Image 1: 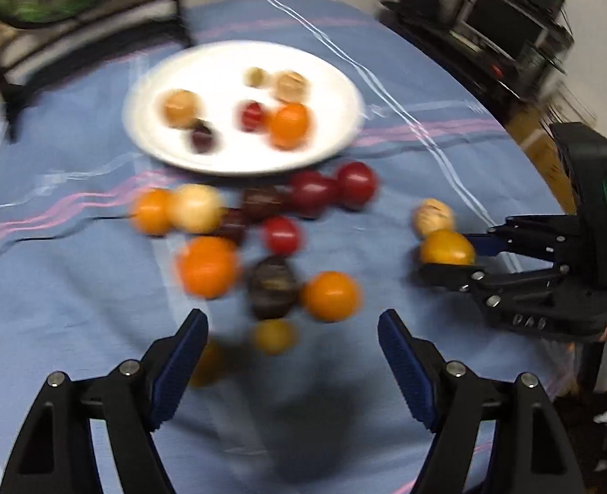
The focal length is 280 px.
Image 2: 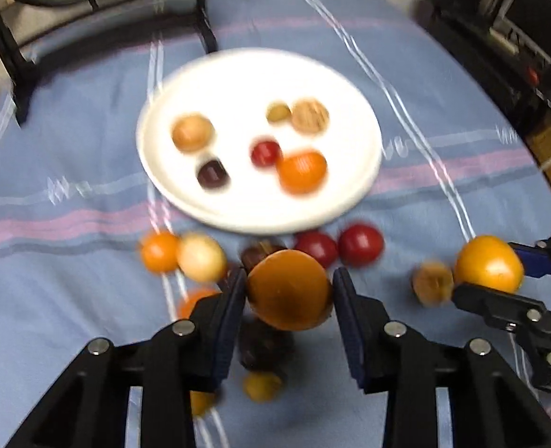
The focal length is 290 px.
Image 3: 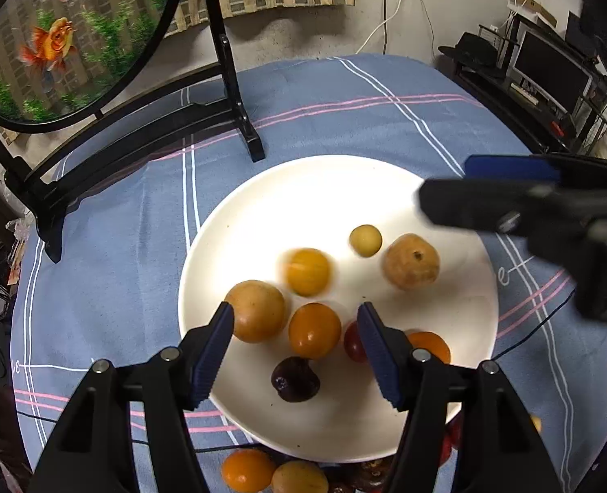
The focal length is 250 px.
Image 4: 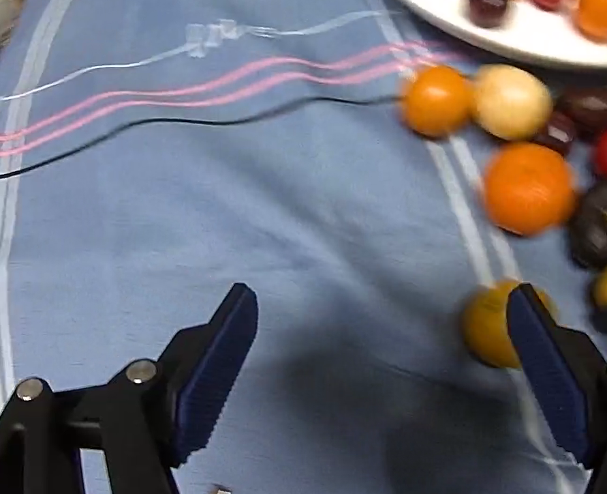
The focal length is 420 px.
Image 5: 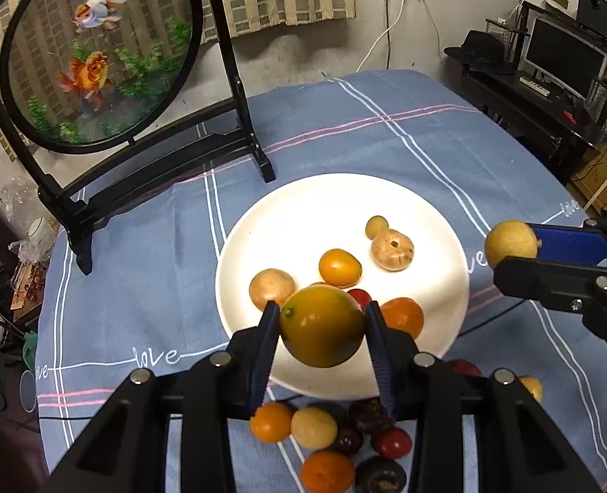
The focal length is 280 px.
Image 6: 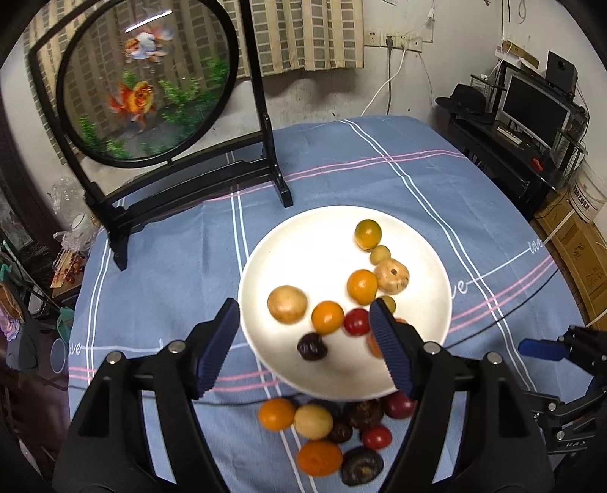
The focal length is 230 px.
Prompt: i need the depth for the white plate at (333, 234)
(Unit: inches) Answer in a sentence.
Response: Relative to the camera, the white plate at (333, 234) sits at a depth of 12.8 inches.

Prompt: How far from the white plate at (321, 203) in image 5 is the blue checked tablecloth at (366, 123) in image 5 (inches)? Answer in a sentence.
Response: Going straight from the blue checked tablecloth at (366, 123) in image 5 to the white plate at (321, 203) in image 5 covers 7.6 inches.

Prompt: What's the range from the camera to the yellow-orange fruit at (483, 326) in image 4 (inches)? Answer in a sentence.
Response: The camera is separated from the yellow-orange fruit at (483, 326) in image 4 by 6.2 inches.

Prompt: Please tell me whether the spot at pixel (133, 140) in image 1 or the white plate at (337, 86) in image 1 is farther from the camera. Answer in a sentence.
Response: Of the spot at pixel (133, 140) in image 1 and the white plate at (337, 86) in image 1, the one with the larger depth is the white plate at (337, 86) in image 1.

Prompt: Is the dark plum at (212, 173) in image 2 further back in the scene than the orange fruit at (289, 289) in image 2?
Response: yes

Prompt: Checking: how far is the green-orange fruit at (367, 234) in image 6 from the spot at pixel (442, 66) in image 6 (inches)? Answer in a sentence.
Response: Measured point to point, the green-orange fruit at (367, 234) in image 6 and the spot at pixel (442, 66) in image 6 are 49.0 inches apart.

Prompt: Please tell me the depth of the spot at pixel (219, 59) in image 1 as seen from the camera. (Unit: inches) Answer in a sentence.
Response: The z-distance from the camera to the spot at pixel (219, 59) in image 1 is 11.9 inches.

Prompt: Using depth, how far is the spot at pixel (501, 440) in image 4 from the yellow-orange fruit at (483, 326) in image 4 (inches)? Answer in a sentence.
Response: In the real scene, the spot at pixel (501, 440) in image 4 and the yellow-orange fruit at (483, 326) in image 4 are separated by 2.3 inches, point to point.

